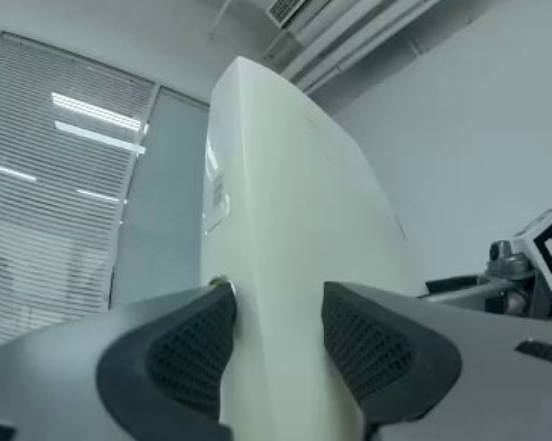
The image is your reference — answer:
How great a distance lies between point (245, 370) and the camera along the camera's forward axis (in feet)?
0.33

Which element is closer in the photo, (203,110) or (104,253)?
(104,253)

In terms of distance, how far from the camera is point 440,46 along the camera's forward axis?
106.3 centimetres

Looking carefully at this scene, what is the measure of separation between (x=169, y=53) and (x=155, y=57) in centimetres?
11.3

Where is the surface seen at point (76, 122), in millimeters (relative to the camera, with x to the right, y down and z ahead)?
(-1015, -445, 873)

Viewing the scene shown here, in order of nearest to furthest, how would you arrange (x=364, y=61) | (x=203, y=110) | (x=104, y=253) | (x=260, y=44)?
(x=104, y=253), (x=203, y=110), (x=364, y=61), (x=260, y=44)

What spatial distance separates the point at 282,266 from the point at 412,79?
1.77 metres

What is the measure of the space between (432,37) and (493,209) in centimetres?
124.8

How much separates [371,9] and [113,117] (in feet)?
5.84

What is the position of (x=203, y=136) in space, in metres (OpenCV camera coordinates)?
(-0.459, -0.513, 1.319)

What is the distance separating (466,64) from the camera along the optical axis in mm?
954

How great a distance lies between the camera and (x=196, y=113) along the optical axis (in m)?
1.31

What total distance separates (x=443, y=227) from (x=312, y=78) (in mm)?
1464

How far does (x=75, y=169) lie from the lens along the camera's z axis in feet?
2.84

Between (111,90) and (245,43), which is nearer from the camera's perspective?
(111,90)

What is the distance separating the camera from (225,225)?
12.2cm

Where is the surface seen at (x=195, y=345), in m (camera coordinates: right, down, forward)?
(-0.028, 0.045, 0.077)

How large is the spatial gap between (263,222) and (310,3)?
6.707ft

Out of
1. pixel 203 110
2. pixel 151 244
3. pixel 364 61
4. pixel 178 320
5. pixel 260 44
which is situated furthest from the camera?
pixel 260 44

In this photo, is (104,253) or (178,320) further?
(104,253)

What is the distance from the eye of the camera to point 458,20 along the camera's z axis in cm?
92.1

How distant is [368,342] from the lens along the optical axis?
0.08 metres

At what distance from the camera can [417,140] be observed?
1248mm
